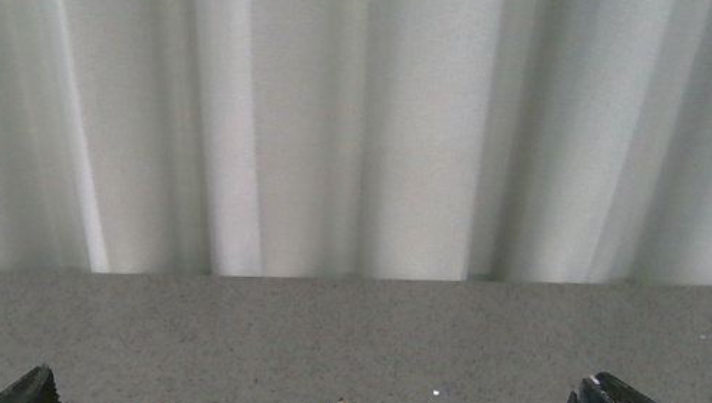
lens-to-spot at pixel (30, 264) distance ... 624 millimetres.
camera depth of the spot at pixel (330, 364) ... 501 millimetres.
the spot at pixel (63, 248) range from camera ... 620 millimetres.
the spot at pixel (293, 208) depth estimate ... 603 millimetres.
